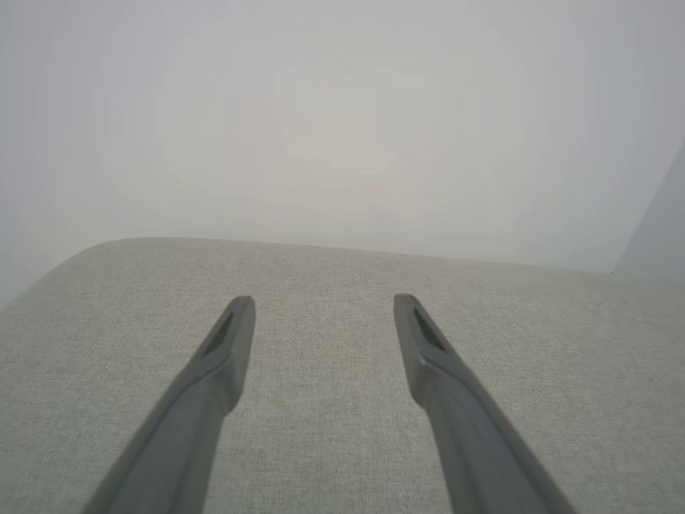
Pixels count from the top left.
Is the distance from the camera to pixel (192,467) greater than the distance to pixel (136,178)? True or false?
Answer:
False
Is the distance from the camera to pixel (242,193) greater than the distance to pixel (520,356)? True or false?
Answer:
True
Is the distance from the camera to pixel (11,210) greater than the distance to pixel (475,409)? True or false?
Answer:
True
So how far away from us is pixel (558,462) in this picture? Reply in plain English.
Answer:
Seen from the camera, pixel (558,462) lies at a depth of 23 cm.
